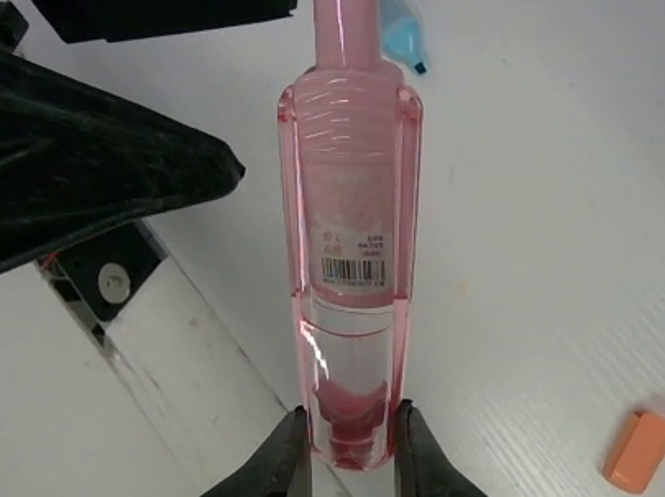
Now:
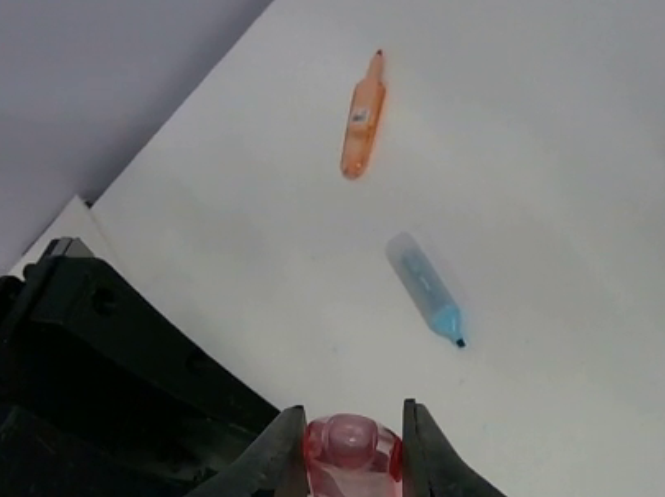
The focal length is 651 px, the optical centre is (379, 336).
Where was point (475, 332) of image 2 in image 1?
[436, 53]
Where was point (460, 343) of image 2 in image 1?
[419, 69]
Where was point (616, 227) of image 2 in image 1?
out of view
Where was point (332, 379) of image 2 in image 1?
[269, 126]
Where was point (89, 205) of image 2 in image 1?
out of view
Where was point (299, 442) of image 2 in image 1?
on the gripper
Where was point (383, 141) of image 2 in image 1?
out of view
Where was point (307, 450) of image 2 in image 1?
on the gripper
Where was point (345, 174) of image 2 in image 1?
out of view
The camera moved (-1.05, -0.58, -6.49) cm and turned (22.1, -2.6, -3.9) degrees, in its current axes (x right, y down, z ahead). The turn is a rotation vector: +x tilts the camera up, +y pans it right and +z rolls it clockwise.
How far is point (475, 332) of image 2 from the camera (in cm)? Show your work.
In image 1: (436, 53)
Lens distortion: small
Without the rotation = (436, 53) rotated by (-22.1, 2.6, 3.9) degrees = (470, 324)
Shift in y = 324 - 332 = -8 px, too small to triangulate
Depth ≈ 45.2 cm
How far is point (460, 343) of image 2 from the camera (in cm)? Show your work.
In image 1: (419, 69)
Lens distortion: small
Without the rotation = (419, 69) rotated by (-22.1, 2.6, 3.9) degrees = (454, 337)
Shift in x = 454 - 460 = -6 px, too small to triangulate
Depth ≈ 45.0 cm
